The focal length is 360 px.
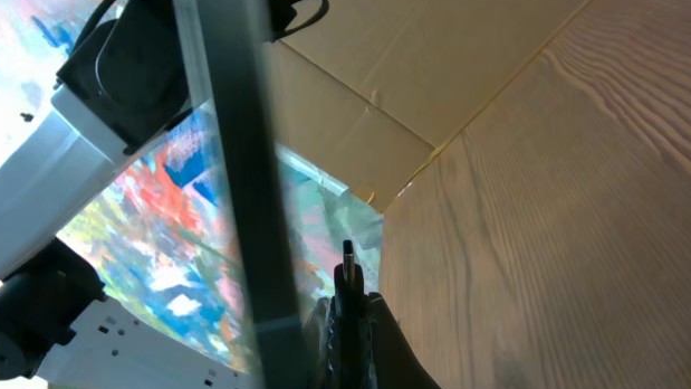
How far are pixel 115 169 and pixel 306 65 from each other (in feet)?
1.832

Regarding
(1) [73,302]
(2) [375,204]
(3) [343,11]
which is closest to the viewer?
(1) [73,302]

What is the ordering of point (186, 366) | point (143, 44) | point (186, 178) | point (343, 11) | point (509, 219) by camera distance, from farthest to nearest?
1. point (186, 178)
2. point (343, 11)
3. point (509, 219)
4. point (186, 366)
5. point (143, 44)

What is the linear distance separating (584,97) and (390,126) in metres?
0.374

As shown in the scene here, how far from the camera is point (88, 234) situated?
1151mm

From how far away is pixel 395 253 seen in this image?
710mm

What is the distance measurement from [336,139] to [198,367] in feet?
1.824

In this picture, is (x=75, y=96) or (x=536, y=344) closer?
(x=75, y=96)

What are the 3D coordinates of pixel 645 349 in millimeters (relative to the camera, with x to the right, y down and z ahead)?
(214, 110, 260)

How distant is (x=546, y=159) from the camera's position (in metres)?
0.466

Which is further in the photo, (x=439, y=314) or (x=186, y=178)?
(x=186, y=178)

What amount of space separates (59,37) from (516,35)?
0.951 meters

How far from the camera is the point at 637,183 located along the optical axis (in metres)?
0.334

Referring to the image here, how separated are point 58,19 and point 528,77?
3.167 feet

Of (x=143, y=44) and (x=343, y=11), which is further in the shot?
(x=343, y=11)

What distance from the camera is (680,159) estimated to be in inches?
12.34

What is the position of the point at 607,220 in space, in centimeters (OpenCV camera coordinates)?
(24.6, 2.5, 34.1)

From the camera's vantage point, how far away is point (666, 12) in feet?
1.389

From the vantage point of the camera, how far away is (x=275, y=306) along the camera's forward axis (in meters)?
0.050

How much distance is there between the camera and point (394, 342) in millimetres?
71

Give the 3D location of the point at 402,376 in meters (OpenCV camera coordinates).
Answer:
(0.010, 0.030, 0.061)

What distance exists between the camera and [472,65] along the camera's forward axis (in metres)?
0.676

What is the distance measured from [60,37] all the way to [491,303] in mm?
999
